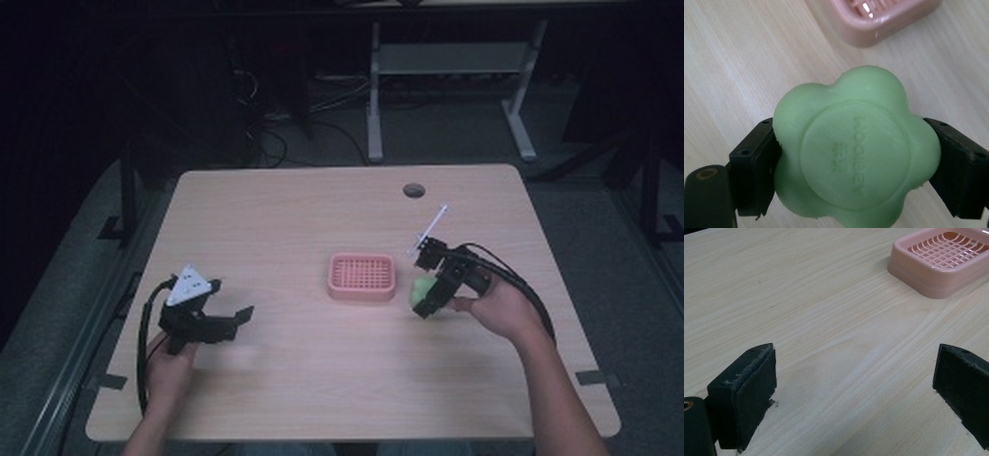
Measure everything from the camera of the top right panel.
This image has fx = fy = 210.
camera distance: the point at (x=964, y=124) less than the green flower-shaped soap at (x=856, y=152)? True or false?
false
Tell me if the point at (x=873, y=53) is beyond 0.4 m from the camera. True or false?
false
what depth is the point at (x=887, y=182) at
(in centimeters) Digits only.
7.0
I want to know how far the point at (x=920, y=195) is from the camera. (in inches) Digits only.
6.4
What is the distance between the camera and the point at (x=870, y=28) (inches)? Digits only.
5.1
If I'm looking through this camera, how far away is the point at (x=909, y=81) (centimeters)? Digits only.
16.0
